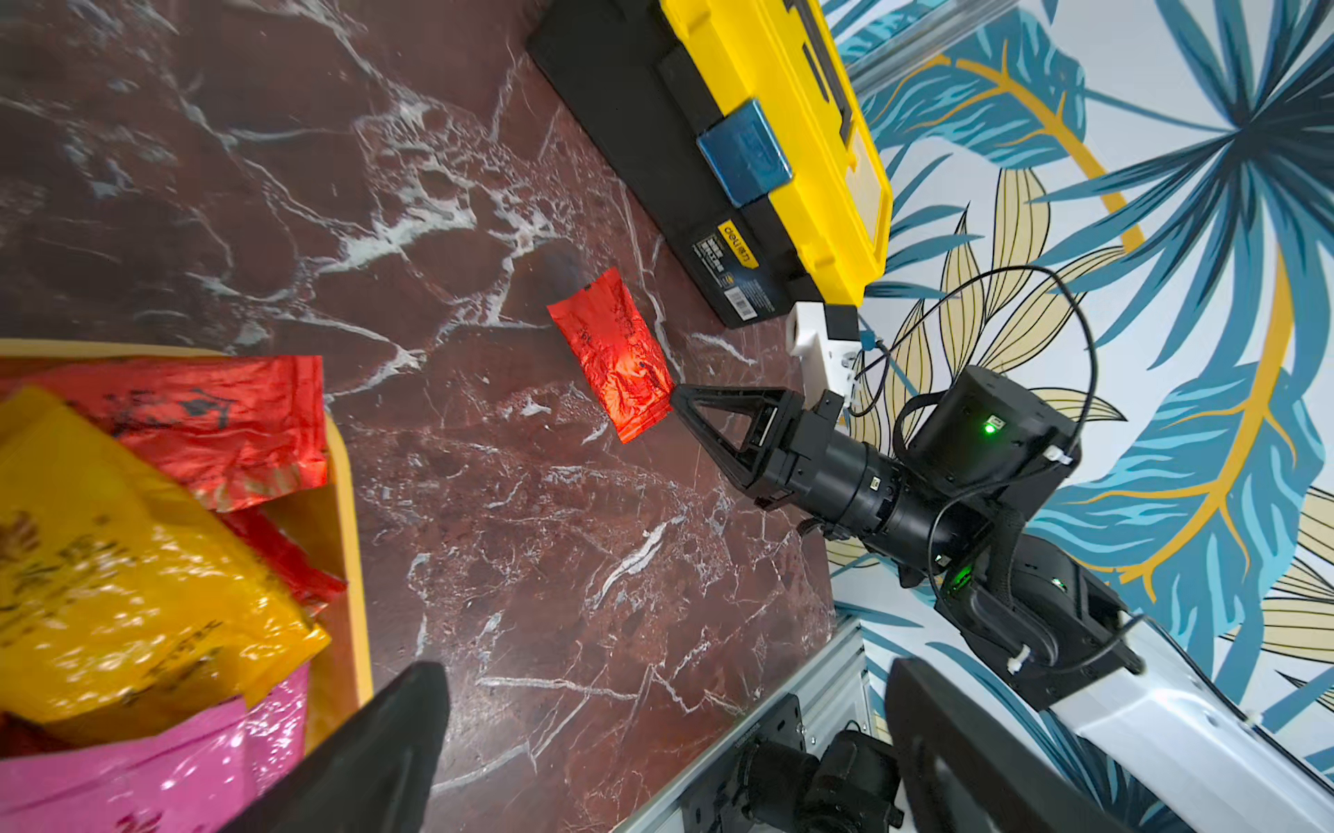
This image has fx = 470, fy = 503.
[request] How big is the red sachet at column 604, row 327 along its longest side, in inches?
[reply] End to end, the red sachet at column 604, row 327 spans about 3.9 in.
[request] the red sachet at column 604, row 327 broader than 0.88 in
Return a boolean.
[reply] true
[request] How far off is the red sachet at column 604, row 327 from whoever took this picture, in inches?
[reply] In this image, the depth of the red sachet at column 604, row 327 is roughly 12.4 in.
